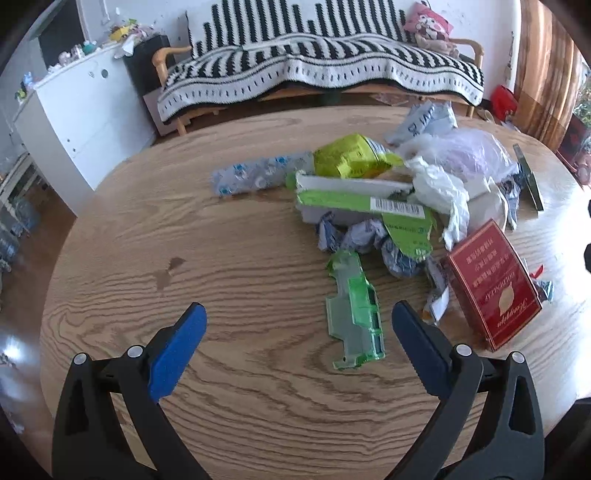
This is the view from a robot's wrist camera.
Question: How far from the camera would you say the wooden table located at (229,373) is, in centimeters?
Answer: Looking through the camera, the wooden table located at (229,373) is about 14.0 centimeters away.

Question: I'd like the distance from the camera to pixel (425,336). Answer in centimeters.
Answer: From where the picture was taken, pixel (425,336) is about 7.5 centimeters away.

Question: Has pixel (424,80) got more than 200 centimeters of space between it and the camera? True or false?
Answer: False

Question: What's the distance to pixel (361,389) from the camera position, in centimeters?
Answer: Along the camera's viewing axis, pixel (361,389) is 12.5 centimeters out.

